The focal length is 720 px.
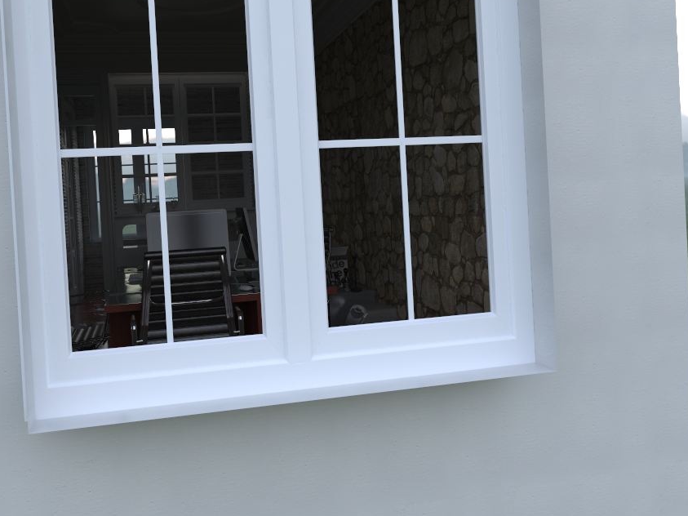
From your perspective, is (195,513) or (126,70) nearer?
(195,513)

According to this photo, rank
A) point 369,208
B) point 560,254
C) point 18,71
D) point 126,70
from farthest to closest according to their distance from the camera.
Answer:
1. point 126,70
2. point 369,208
3. point 560,254
4. point 18,71

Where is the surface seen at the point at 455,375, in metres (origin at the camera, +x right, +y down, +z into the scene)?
(0.34, 0.35, 2.24)

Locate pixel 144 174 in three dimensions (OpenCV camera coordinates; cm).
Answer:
(-216, -90, 771)

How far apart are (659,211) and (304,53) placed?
4.59 feet

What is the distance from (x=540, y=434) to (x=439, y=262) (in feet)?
7.60

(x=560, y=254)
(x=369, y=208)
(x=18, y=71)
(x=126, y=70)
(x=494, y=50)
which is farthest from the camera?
(x=126, y=70)

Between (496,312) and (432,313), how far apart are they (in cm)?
270

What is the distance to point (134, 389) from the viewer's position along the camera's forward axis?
2.02 meters

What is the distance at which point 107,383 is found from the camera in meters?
2.00

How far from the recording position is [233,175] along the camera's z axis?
799cm

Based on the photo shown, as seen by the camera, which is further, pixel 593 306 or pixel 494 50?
pixel 593 306

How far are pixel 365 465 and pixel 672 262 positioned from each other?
1.31m

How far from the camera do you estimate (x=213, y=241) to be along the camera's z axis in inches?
172

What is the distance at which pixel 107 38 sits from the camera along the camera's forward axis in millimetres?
7062

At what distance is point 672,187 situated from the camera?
261 cm

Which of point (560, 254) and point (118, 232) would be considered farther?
point (118, 232)

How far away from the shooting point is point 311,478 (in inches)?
91.2

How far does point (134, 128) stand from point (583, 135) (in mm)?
6099

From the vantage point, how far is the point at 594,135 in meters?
2.51

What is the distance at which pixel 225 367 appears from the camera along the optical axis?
82.4 inches

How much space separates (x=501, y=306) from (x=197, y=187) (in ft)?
19.8

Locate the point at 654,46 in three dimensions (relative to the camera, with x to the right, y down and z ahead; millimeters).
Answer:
(1098, -748, 2556)
